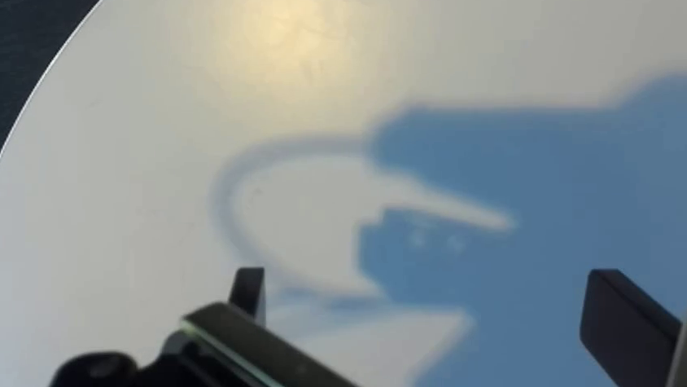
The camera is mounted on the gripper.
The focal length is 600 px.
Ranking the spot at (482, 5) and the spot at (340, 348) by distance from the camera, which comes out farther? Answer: The spot at (340, 348).
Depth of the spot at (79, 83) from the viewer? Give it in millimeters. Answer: 403 millimeters.
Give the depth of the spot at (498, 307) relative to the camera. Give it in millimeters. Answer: 416 millimeters.
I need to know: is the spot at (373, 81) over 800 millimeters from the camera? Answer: No.
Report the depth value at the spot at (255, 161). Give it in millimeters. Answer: 404 millimeters.
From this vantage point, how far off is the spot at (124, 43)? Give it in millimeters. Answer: 394 millimeters.
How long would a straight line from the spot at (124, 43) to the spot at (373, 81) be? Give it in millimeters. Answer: 167 millimeters.
